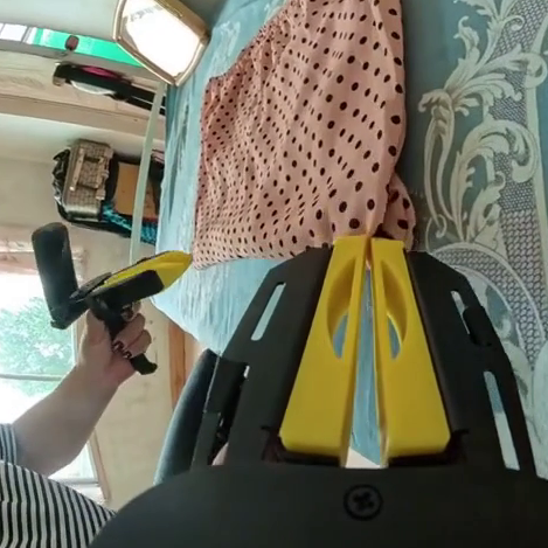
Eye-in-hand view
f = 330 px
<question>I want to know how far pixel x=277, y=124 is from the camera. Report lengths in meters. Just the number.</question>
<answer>0.382</answer>
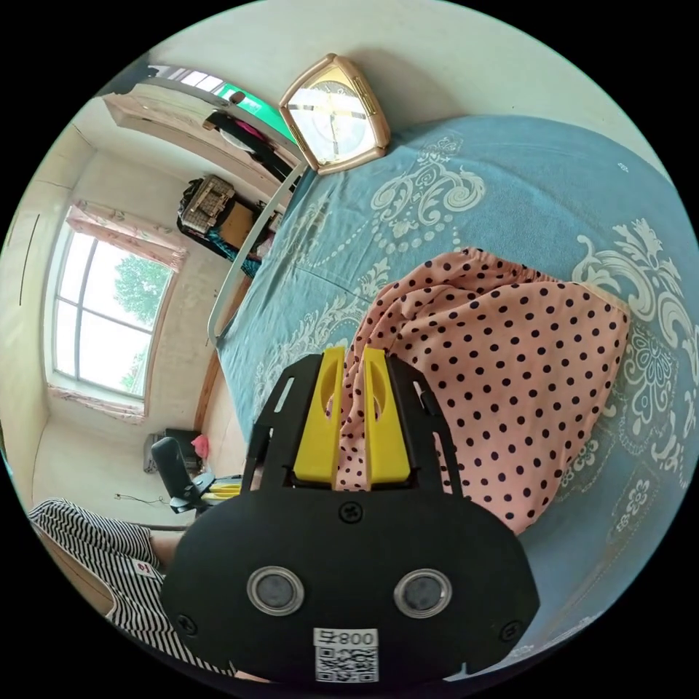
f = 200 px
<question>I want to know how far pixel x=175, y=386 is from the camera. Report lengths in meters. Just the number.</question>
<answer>2.753</answer>
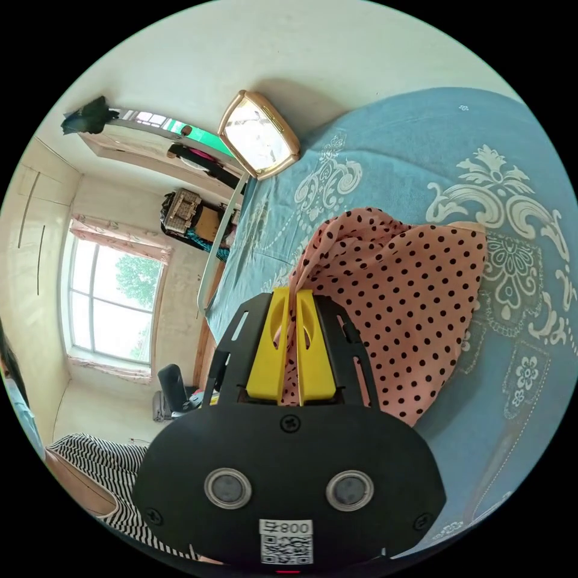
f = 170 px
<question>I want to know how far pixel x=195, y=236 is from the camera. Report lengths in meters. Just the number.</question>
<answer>2.150</answer>
